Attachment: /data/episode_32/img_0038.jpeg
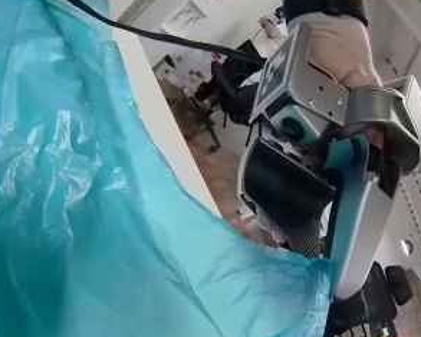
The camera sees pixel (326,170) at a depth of 148 millimeters.
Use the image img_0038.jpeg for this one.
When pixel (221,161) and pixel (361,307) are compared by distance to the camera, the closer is pixel (361,307).
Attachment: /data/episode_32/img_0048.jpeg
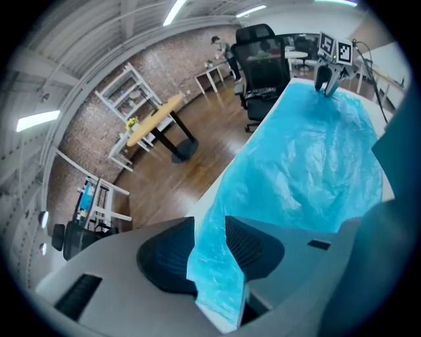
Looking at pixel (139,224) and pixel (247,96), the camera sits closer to pixel (247,96).
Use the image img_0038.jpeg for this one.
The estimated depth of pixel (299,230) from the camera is 152 millimeters.
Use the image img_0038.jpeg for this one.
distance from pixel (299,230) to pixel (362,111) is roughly 98 millimeters
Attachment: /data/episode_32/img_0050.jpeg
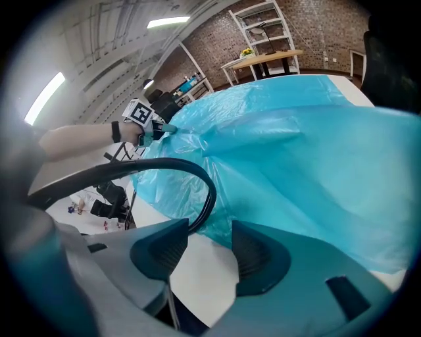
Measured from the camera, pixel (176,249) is 75 millimeters away.
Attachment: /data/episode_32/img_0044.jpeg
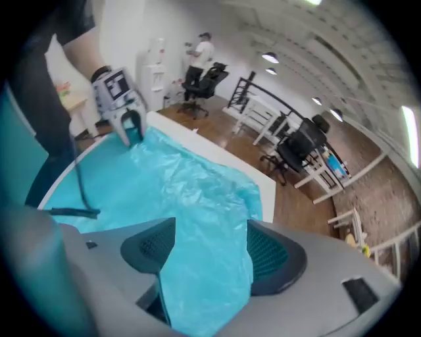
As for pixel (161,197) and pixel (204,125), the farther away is pixel (204,125).
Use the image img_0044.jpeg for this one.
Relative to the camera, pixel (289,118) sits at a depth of 1699 millimeters.
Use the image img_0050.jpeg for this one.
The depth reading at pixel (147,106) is 248 millimeters.
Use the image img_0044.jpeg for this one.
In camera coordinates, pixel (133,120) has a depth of 244 millimeters.
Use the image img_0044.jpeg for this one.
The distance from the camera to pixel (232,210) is 229 millimeters.
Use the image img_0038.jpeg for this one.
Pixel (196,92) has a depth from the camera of 2562 millimeters.
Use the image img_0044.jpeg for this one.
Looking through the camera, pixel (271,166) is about 1743 millimeters away.
